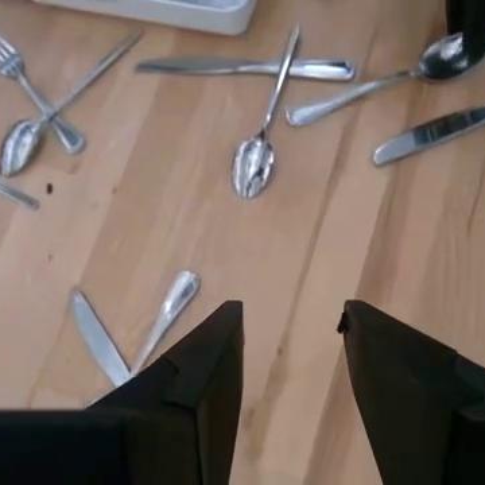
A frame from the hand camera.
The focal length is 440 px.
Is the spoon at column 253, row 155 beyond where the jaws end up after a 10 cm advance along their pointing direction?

yes

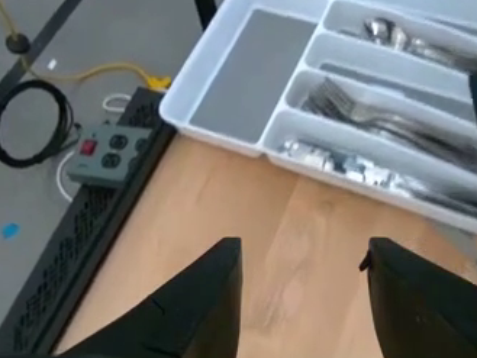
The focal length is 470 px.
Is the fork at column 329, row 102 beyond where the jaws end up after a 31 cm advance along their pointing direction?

yes

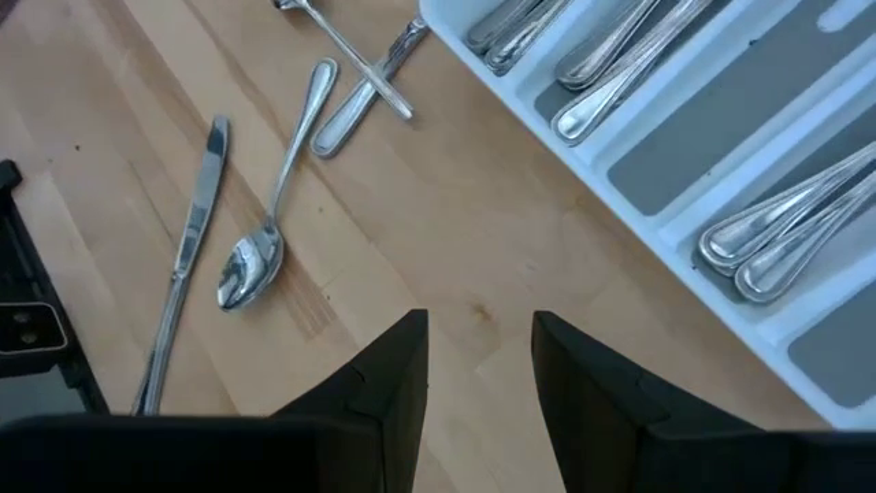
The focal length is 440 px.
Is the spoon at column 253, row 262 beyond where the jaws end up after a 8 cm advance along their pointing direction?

yes

